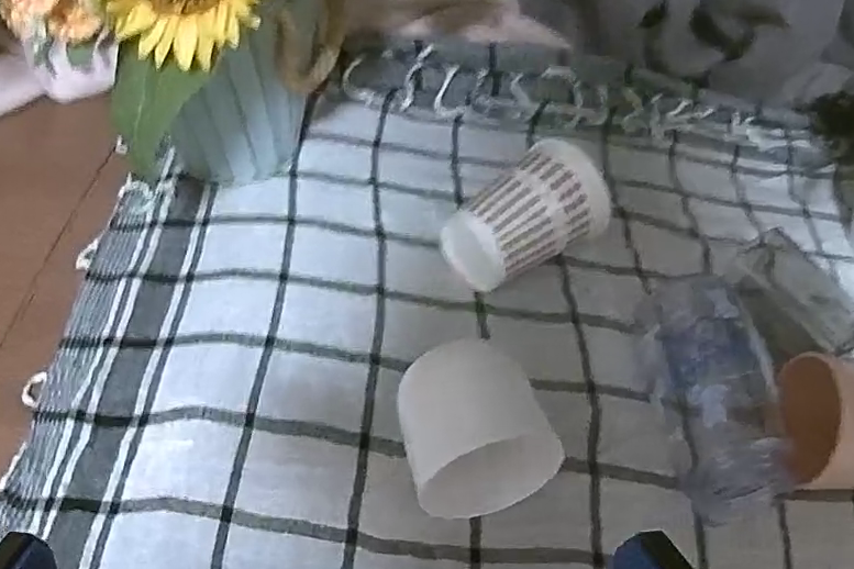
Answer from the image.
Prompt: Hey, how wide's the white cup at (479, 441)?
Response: 6.3 centimeters

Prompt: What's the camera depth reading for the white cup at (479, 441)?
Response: 26.9 centimeters

